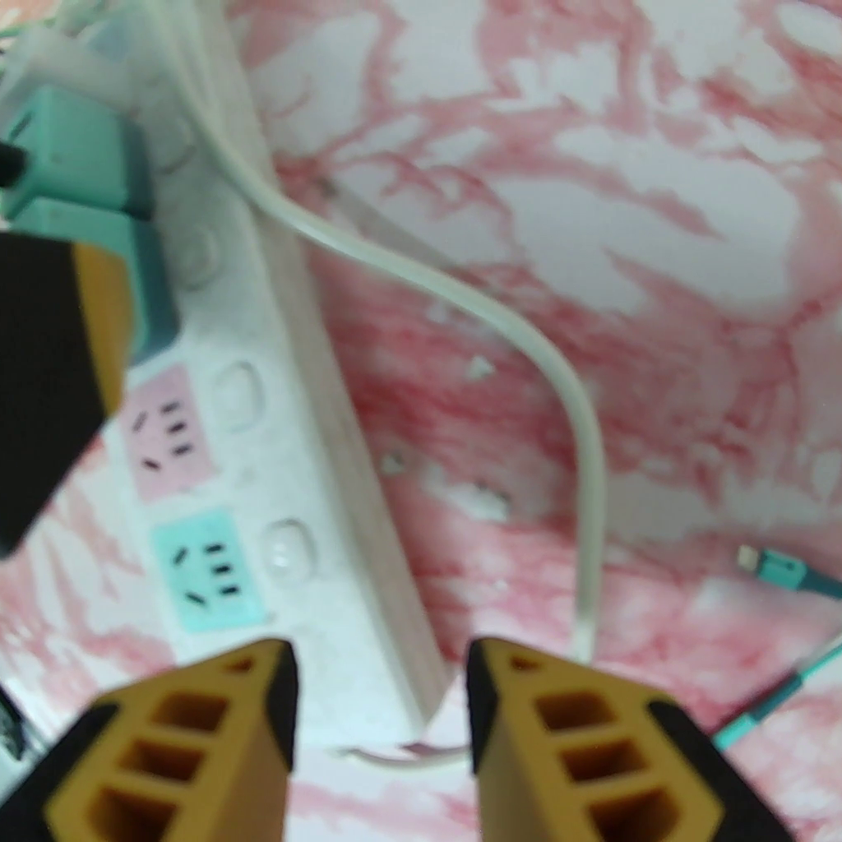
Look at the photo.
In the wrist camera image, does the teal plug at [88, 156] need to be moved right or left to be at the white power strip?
right
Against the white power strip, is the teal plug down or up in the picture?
up
